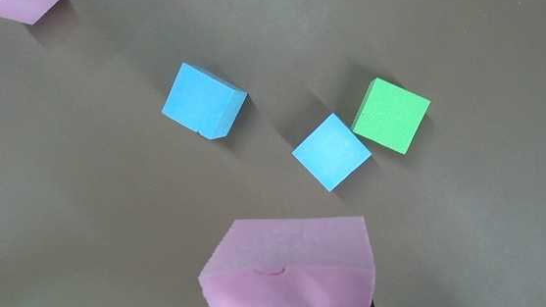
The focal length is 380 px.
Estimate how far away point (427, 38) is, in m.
0.430
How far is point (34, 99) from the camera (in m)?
0.470
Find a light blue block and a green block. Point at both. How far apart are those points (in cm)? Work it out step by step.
Light blue block: pixel (331, 152), depth ~ 40.4 cm
Green block: pixel (390, 113), depth ~ 38.9 cm
Offset in the image plane ~ 7.1 cm
Depth offset = 40.4 - 38.9 = 1.5 cm
Distance = sqrt(offset in the image plane**2 + depth offset**2) = sqrt(7.1**2 + 1.5**2) = 7.3 cm
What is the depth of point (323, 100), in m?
0.451
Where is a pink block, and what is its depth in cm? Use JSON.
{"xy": [288, 284], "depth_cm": 13.0}
